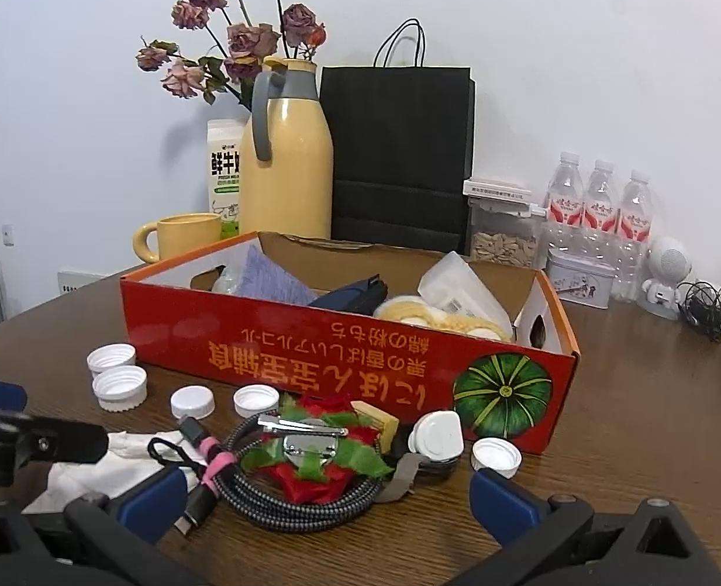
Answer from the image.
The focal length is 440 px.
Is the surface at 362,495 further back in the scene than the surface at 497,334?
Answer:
No.
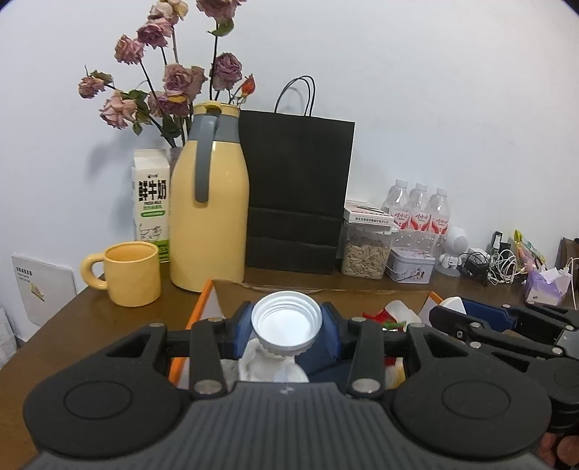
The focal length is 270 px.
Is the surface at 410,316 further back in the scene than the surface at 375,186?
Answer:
No.
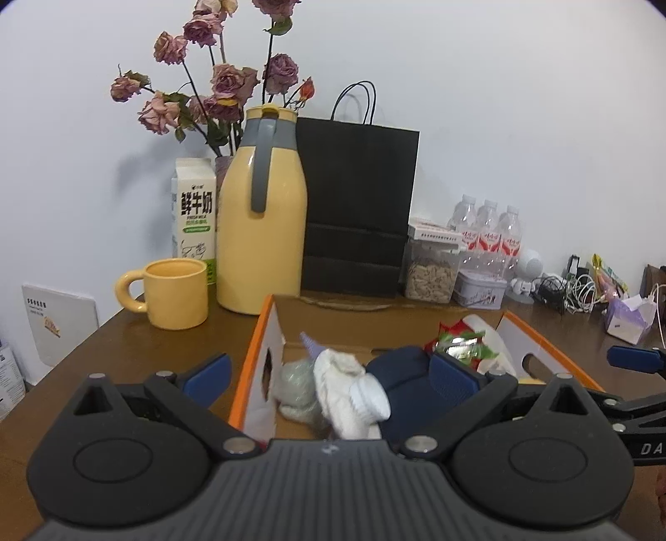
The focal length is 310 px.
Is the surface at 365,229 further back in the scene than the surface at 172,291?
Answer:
Yes.
